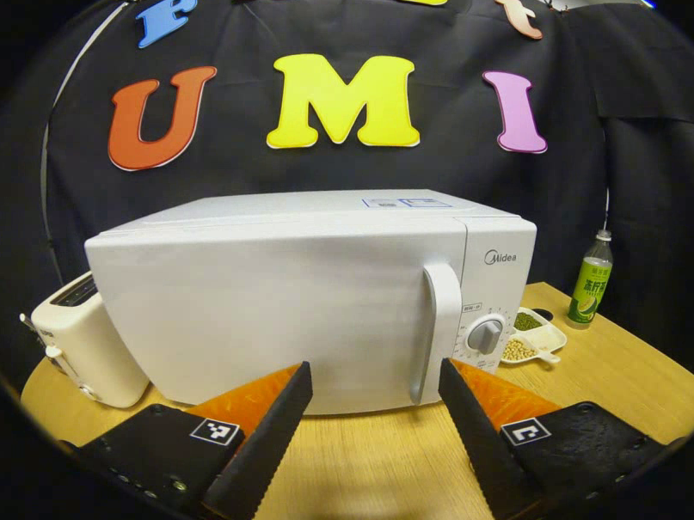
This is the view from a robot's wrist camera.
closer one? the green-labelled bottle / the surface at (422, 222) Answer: Between the green-labelled bottle and the surface at (422, 222), the one more in the foreground is the surface at (422, 222).
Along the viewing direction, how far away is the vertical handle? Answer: Seen from the camera, the vertical handle lies at a depth of 0.177 meters.
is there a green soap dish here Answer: No.
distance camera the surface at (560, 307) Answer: The z-distance from the camera to the surface at (560, 307) is 0.445 meters.
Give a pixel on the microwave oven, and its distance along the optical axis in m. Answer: (288, 314), 0.194 meters
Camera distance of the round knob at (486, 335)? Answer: The distance between the lens and the round knob at (486, 335) is 0.214 meters.
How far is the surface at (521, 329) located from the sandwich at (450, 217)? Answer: No sandwich in view, so I can't say.
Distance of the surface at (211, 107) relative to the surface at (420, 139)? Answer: As the crow flies, the surface at (420, 139) to the surface at (211, 107) is 0.479 meters.
